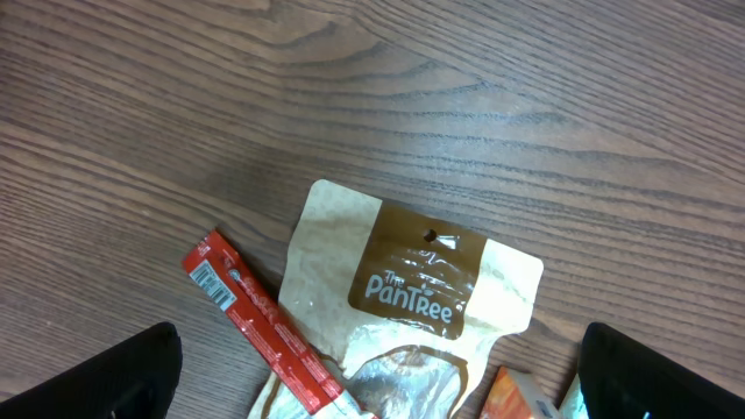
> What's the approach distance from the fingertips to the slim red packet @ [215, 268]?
12.2 centimeters.
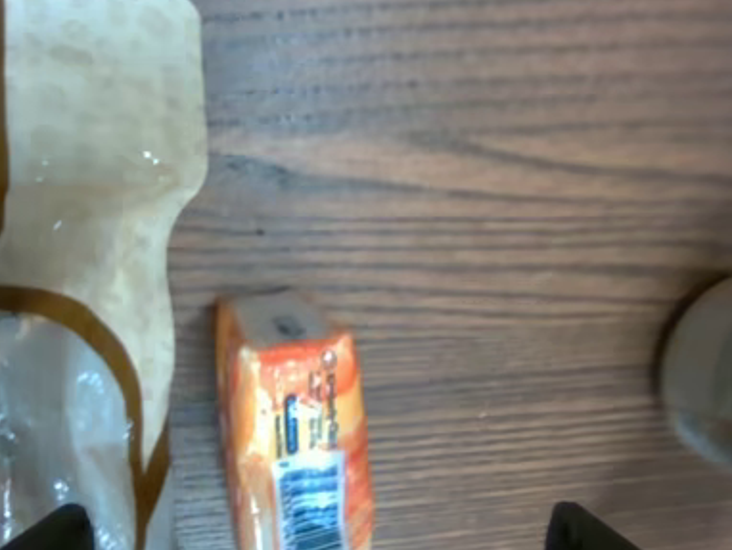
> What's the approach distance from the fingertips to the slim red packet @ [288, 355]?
3.8 centimeters.
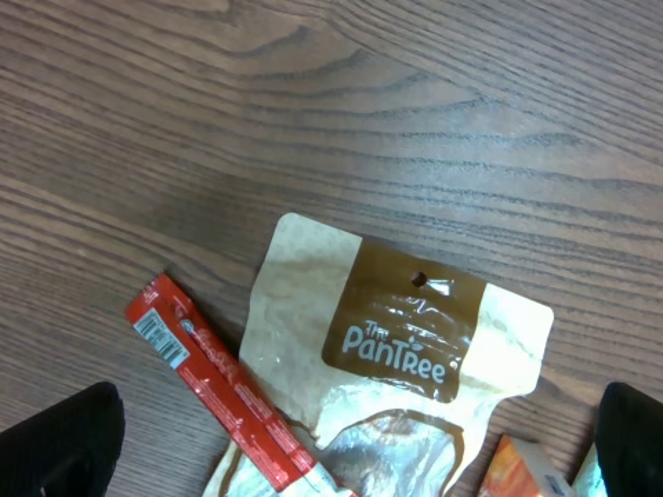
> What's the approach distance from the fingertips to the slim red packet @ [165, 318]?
12.2 centimeters.
